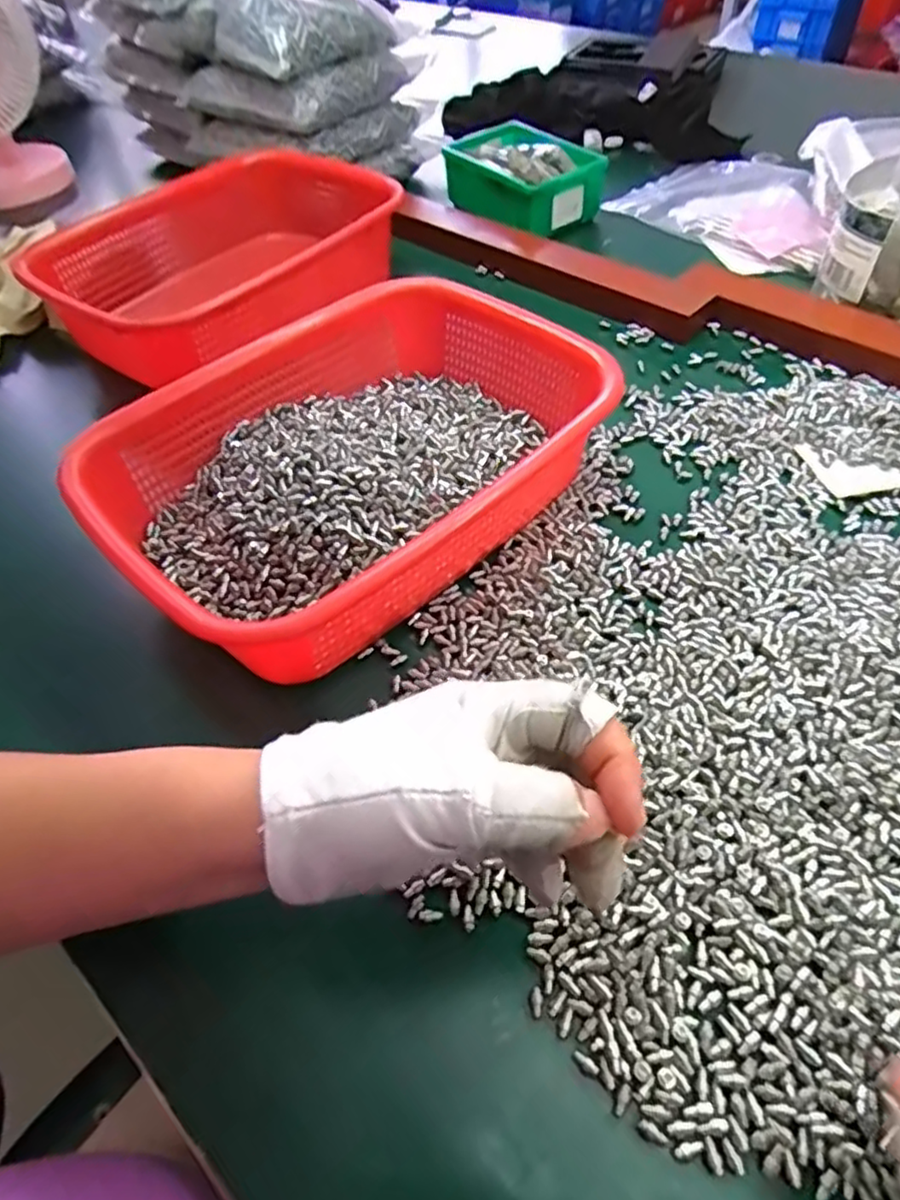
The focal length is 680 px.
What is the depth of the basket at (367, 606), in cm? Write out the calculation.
Opposite edges: (144, 597), (533, 313)
True size ≈ 28.5 cm
Apparent size = √((533 - 144)² + (597 - 313)²) = 482 px
Distance from the camera = focal length · true size / apparent size = 680 · 28.5 / 482 = 40.2 cm
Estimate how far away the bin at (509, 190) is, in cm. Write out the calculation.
Opposite edges: (442, 149), (600, 203)
True size ≈ 16.6 cm
Apparent size = √((600 - 442)² + (203 - 149)²) = 167 px
Distance from the camera = focal length · true size / apparent size = 680 · 16.6 / 167 = 67.6 cm
